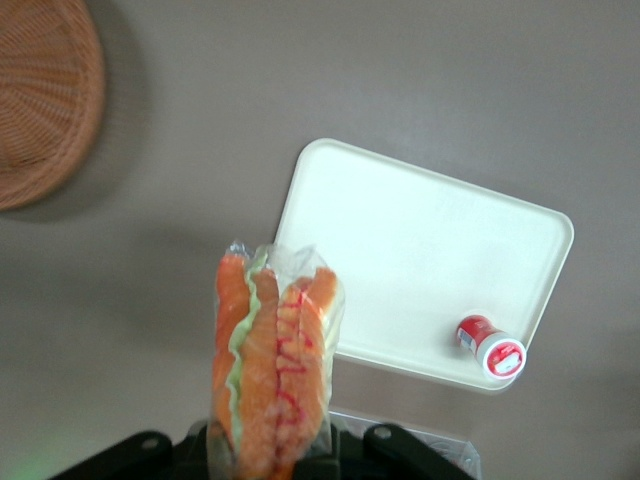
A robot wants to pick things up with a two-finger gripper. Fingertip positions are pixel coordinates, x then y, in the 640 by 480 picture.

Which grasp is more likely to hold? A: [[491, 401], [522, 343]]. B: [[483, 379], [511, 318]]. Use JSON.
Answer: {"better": "B", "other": "slips"}

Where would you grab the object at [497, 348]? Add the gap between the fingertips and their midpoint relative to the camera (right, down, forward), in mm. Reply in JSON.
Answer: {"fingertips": [[469, 368], [512, 326]], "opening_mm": 76, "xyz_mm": [217, 132, 497]}

